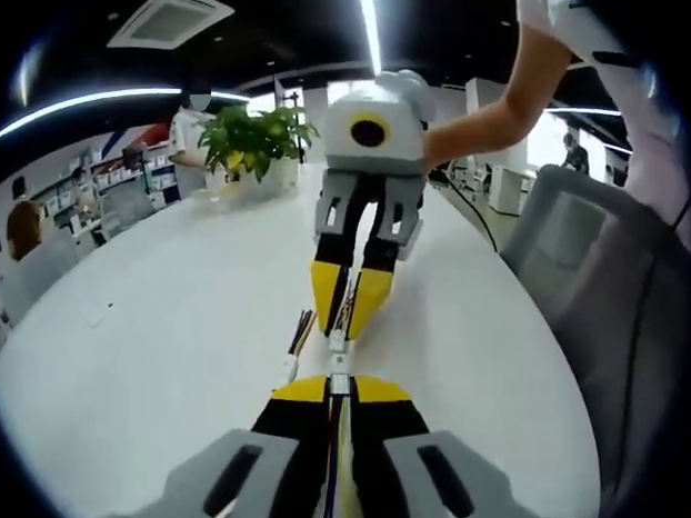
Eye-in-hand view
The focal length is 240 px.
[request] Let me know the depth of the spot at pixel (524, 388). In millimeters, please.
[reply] It's about 120 mm away.
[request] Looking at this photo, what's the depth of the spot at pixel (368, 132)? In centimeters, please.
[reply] 14.7 cm or so.
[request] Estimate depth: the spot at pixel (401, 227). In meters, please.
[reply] 0.163 m from the camera.
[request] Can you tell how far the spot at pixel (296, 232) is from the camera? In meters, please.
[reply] Roughly 0.415 m from the viewpoint.
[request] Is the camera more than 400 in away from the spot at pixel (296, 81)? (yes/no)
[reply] No.
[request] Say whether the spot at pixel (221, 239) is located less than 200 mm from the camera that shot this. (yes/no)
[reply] No.
